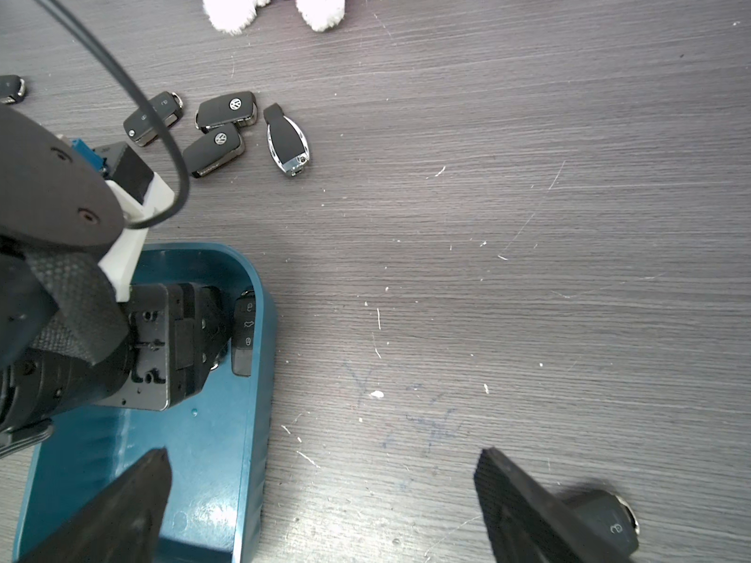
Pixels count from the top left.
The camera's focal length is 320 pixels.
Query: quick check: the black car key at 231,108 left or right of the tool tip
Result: Left
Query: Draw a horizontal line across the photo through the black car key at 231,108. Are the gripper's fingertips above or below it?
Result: Below
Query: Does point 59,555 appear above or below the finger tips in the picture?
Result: Below
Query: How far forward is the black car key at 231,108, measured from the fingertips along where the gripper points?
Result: 30.6 centimetres
